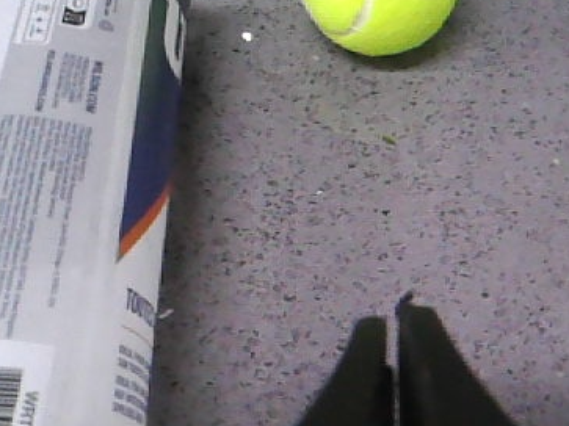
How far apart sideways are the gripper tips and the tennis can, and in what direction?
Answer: left by 9.6 cm
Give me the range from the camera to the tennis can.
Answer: 20.3 cm
